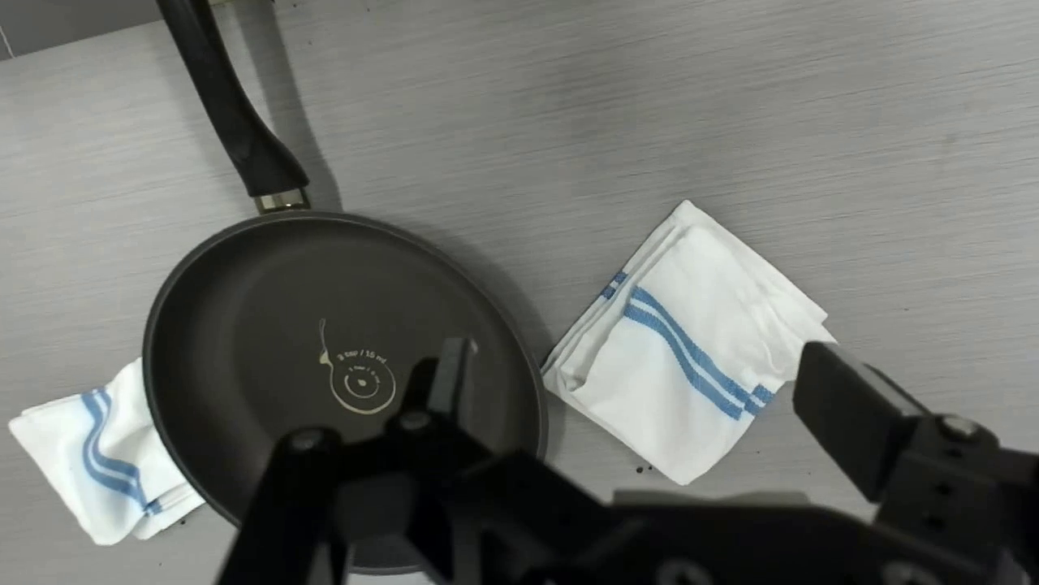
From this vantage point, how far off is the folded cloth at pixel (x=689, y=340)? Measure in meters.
0.434 meters

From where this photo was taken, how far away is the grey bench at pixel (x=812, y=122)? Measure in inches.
15.3 inches

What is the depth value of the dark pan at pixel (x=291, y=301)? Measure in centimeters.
48.4 centimeters

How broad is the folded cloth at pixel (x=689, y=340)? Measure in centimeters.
17.6 centimeters

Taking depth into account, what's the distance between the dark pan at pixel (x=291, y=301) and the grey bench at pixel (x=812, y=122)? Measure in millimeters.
406 millimeters

